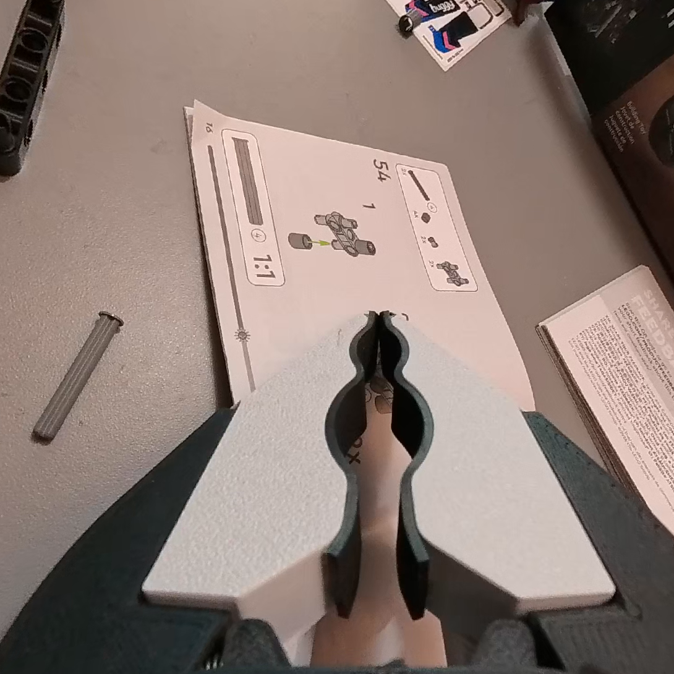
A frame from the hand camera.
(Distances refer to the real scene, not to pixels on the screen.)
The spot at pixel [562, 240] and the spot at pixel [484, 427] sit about 0.176 meters from each other.
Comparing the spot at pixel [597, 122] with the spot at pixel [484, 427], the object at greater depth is the spot at pixel [597, 122].
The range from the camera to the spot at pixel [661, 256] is 0.268 meters.
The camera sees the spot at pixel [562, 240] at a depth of 0.231 meters.
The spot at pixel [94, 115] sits 0.146 meters from the camera.
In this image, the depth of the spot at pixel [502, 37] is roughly 0.261 meters.
